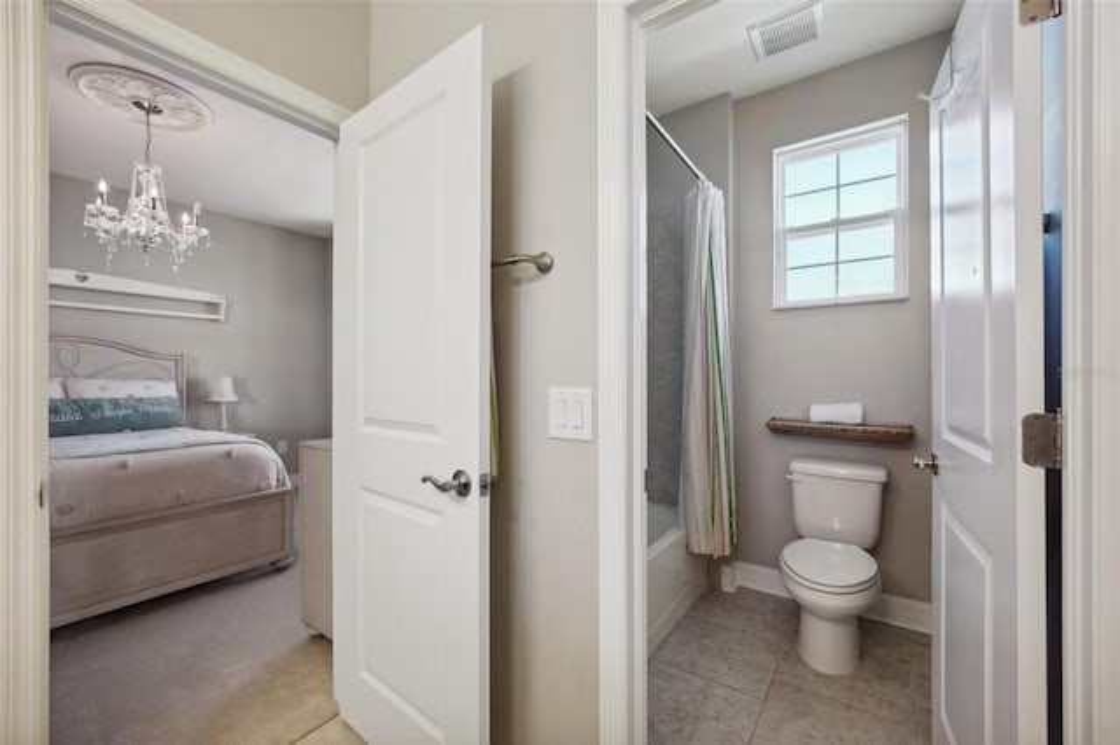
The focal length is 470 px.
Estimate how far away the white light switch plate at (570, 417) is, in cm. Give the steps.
Opposite edges: (570, 387), (570, 440)
Physical size ≈ 13.4 cm
Size in the image = 440 − 387 = 53 px
Depth = focal length × physical size ÷ size in the image = 470 × 13.4 ÷ 53 = 118.8 cm
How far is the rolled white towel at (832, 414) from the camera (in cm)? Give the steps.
Opposite edges: (808, 413), (863, 413)
Physical size ≈ 26.9 cm
Size in the image = 863 − 808 = 55 px
Depth = focal length × physical size ÷ size in the image = 470 × 26.9 ÷ 55 = 229.9 cm
